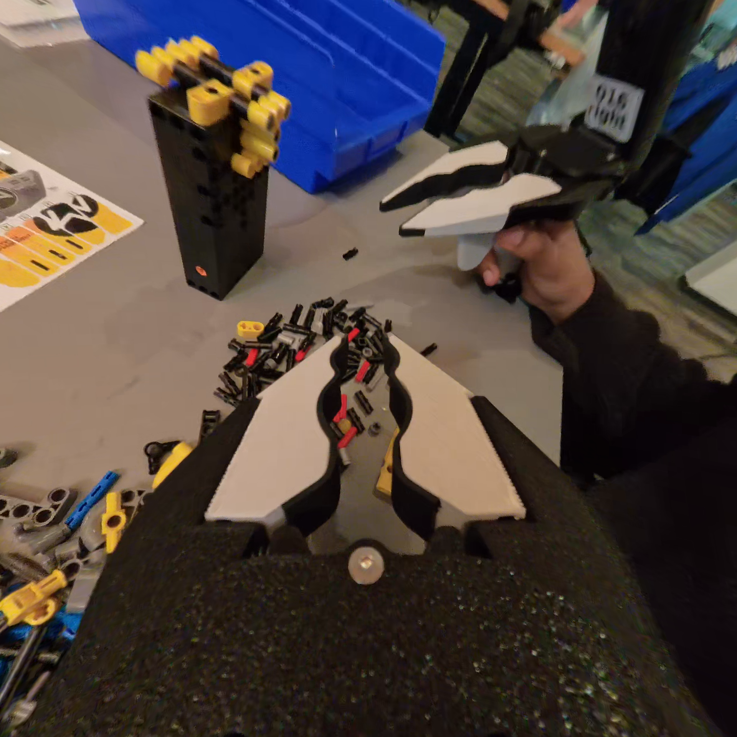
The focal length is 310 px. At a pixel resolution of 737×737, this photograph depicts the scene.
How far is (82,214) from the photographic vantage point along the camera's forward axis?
20.2 centimetres

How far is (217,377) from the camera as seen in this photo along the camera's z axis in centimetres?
18.1

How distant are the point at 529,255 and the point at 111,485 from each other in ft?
0.942

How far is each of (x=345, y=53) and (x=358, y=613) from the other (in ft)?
1.648

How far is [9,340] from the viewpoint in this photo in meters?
0.155

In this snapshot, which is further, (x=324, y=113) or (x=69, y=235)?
(x=324, y=113)

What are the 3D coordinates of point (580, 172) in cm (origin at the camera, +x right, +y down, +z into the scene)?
(13.4, -12.4, 19.4)

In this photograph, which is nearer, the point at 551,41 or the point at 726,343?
the point at 551,41

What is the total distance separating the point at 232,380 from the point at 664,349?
366 millimetres

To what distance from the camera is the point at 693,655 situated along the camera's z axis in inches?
5.82

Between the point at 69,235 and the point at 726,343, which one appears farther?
the point at 726,343

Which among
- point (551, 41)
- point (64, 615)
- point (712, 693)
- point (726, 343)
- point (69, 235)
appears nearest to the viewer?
point (64, 615)

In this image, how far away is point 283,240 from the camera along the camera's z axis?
24.9cm

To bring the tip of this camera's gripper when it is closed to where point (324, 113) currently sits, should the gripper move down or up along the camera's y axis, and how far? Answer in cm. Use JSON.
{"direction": "up", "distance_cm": 17.1}

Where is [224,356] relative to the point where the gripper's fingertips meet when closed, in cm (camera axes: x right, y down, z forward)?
(-8.8, 0.7, 3.6)

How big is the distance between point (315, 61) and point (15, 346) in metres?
0.242

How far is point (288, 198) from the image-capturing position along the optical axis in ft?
0.907

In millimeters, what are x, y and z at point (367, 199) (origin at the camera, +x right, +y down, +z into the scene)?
(-1, -173, 315)

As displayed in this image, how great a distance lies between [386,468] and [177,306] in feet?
0.535

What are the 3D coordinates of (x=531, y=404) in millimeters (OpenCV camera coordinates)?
(133, 30, 252)

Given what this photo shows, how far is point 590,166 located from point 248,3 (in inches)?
9.57

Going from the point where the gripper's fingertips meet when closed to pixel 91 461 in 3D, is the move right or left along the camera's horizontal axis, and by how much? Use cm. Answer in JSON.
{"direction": "left", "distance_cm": 12.8}

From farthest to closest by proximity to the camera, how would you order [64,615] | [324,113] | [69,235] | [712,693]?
1. [324,113]
2. [69,235]
3. [712,693]
4. [64,615]

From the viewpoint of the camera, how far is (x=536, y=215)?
0.629 ft

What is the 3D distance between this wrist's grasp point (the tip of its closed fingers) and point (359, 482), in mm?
85

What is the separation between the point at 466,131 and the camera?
238.5 cm

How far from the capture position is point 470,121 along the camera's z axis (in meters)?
2.535
